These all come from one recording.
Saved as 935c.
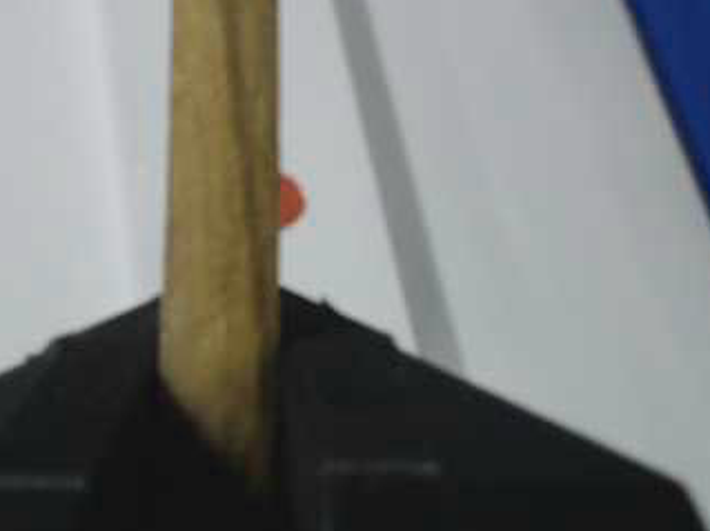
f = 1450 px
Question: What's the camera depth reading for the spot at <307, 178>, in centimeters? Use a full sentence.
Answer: The image puts the spot at <307, 178> at a depth of 35.0cm.

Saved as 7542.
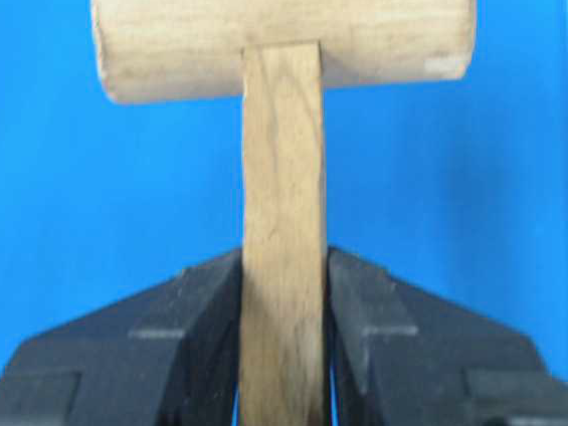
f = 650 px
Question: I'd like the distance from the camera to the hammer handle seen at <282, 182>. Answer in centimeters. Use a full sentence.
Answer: The hammer handle seen at <282, 182> is at a depth of 13.1cm.

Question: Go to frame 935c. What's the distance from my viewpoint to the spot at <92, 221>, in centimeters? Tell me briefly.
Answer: The spot at <92, 221> lies at roughly 35.7cm from the camera.

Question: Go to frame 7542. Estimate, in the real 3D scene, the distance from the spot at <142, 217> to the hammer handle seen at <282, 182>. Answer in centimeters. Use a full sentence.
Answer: The vector from the spot at <142, 217> to the hammer handle seen at <282, 182> has a length of 15.4cm.

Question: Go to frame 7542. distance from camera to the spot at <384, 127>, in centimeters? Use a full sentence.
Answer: Relative to the camera, the spot at <384, 127> sits at a depth of 27.3cm.

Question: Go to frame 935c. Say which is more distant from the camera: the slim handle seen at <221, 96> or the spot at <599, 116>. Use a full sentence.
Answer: Out of the slim handle seen at <221, 96> and the spot at <599, 116>, the one further from the camera is the spot at <599, 116>.

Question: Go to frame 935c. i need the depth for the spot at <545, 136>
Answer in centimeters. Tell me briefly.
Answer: From the lens, the spot at <545, 136> is about 38.3cm away.

